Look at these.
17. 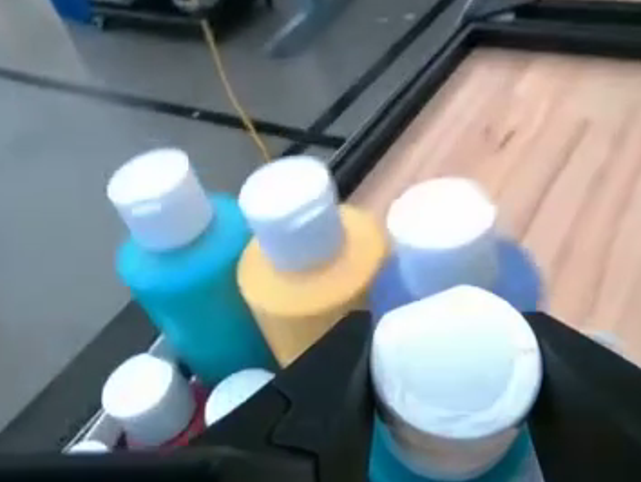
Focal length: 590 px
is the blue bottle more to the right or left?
left

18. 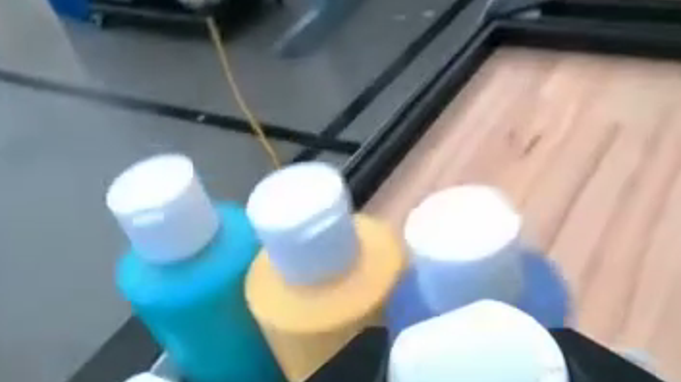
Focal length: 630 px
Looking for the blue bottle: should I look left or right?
left

